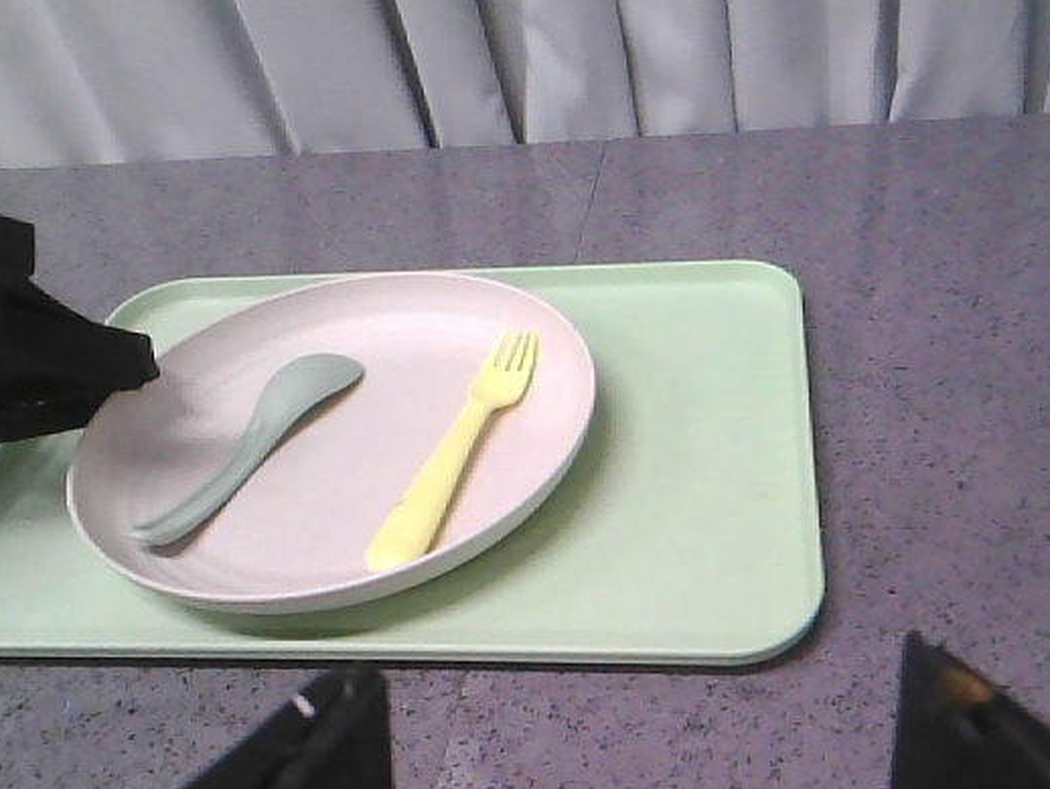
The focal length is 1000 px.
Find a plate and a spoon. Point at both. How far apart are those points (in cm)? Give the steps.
Plate: at (282, 550), depth ~ 41.1 cm
Spoon: at (313, 378), depth ~ 47.8 cm
Offset across the image ~ 7.7 cm
Depth offset = 47.8 - 41.1 = 6.7 cm
Straight-line distance = sqrt(offset across the image**2 + depth offset**2) = sqrt(7.7**2 + 6.7**2) = 10.2 cm
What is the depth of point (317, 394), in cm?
47.3
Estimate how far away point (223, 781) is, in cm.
8.7
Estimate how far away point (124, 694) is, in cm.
36.9
